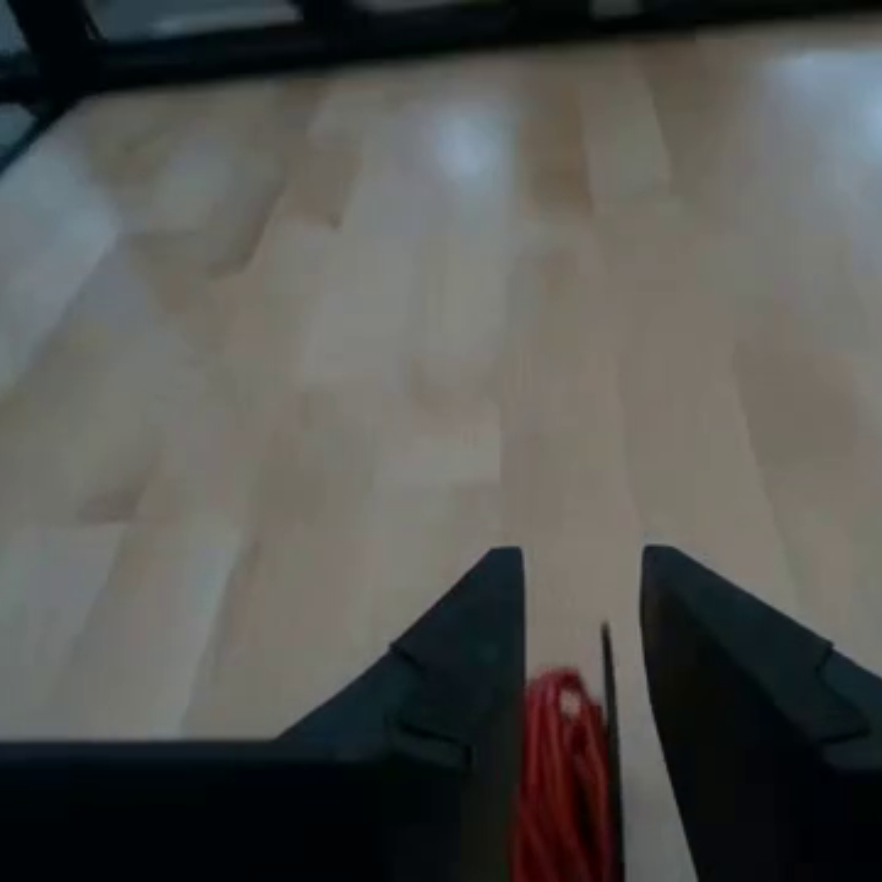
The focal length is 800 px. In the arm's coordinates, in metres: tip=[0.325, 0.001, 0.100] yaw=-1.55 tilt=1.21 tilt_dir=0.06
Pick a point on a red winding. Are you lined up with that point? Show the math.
Red winding: pixel (562, 746)
Where the gripper would land if it went straight down: (597, 862)
Gap right in the image ≈ -0.006 m
Gap up in the image ≈ 0.026 m
Image right, in the arm's axes = (cos(yaw), sin(yaw)) = (cos(-1.55), sin(-1.55)) = (0.021, -1.000)
Image up, in the arm's axes = (-sin(yaw), cos(yaw)) = (1.000, 0.021)
Move = gap right × image right + gap up × image up = -0.006 × (0.021, -1.000) + 0.026 × (1.000, 0.021) = (0.026, 0.007) m
Goal = tip + move = (0.325, 0.001) + (0.026, 0.007) = (0.351, 0.008) m
Length of the move = √(0.026² + 0.007²) = 0.027 m
Lined up (within 0.02 m)? 0.027 ≥ 0.02, so no
